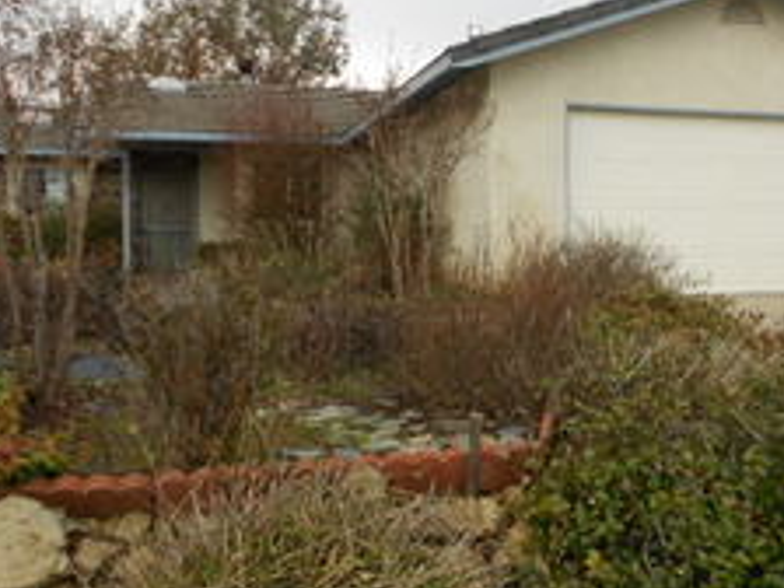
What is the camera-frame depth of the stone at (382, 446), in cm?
390.0
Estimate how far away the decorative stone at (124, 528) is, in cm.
362.0
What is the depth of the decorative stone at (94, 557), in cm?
350.0
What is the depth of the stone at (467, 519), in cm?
358.0
